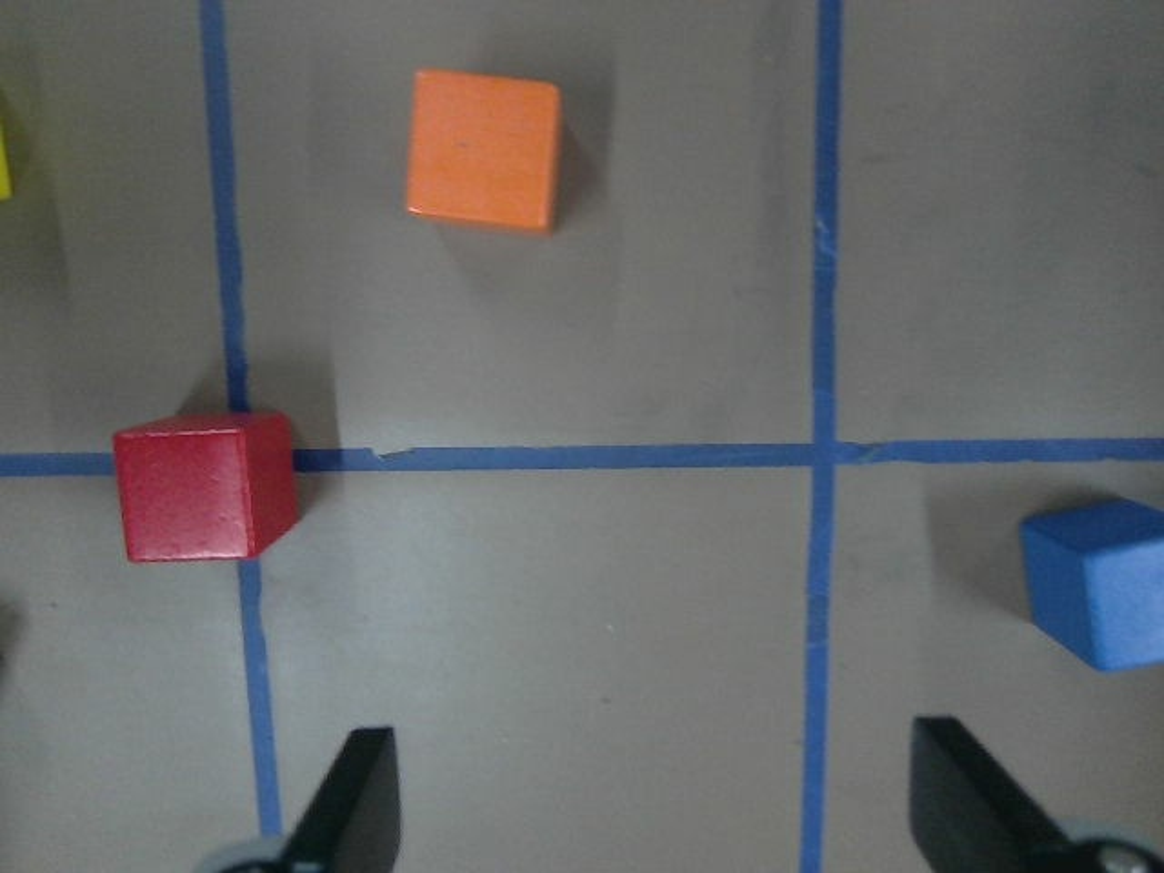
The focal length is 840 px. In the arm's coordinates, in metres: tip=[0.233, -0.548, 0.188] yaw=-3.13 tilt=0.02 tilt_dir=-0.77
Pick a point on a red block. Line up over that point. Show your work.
Red block: pixel (204, 481)
Spot straight below the gripper: (621, 533)
Error right in the image ≈ -0.154 m
Error up in the image ≈ 0.032 m
Image right, in the arm's axes = (cos(yaw), sin(yaw)) = (cos(-3.13), sin(-3.13)) = (-1.000, -0.012)
Image up, in the arm's axes = (-sin(yaw), cos(yaw)) = (0.012, -1.000)
Move = error right × image right + error up × image up = -0.154 × (-1.000, -0.012) + 0.032 × (0.012, -1.000) = (0.154, -0.030) m
Target = tip + move = (0.233, -0.548) + (0.154, -0.030) = (0.387, -0.578) m
Length of the move = √(0.154² + (-0.030)²) = 0.157 m
Lined up before moving (within 0.02 m)? 0.157 ≥ 0.02, so no
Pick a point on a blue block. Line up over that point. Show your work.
Blue block: pixel (1093, 555)
Spot straight below the gripper: (621, 533)
Error right in the image ≈ 0.177 m
Error up in the image ≈ -0.002 m
Image right, in the arm's axes = (cos(yaw), sin(yaw)) = (cos(-3.13), sin(-3.13)) = (-1.000, -0.012)
Image up, in the arm's axes = (-sin(yaw), cos(yaw)) = (0.012, -1.000)
Move = error right × image right + error up × image up = 0.177 × (-1.000, -0.012) + (-0.002) × (0.012, -1.000) = (-0.177, 0.000) m
Target = tip + move = (0.233, -0.548) + (-0.177, 0.000) = (0.056, -0.548) m
Length of the move = √((-0.177)² + 0.000²) = 0.177 m
Lined up before moving (within 0.02 m)? 0.177 ≥ 0.02, so no
